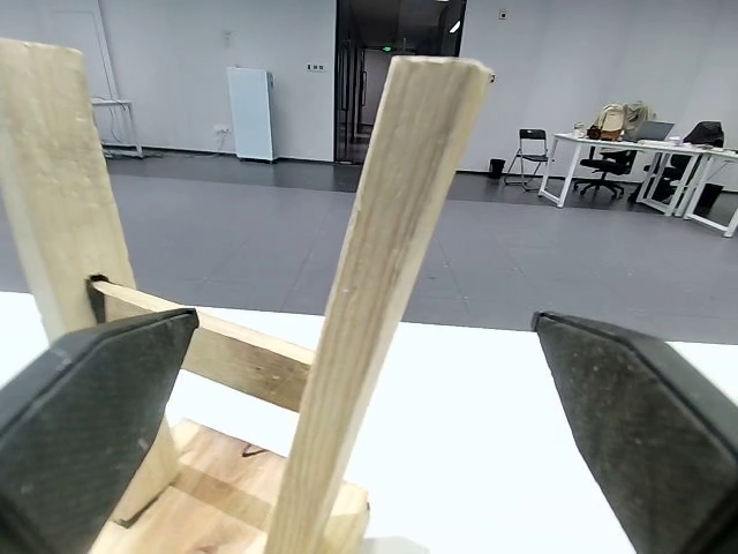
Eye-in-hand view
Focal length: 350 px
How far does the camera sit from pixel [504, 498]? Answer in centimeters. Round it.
25 cm

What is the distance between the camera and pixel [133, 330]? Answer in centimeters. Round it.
8 cm

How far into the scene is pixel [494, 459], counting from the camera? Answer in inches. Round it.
11 in

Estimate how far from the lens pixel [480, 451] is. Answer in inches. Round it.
11 in

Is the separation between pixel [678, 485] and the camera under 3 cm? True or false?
false

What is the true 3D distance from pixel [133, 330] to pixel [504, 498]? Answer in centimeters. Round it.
27 cm

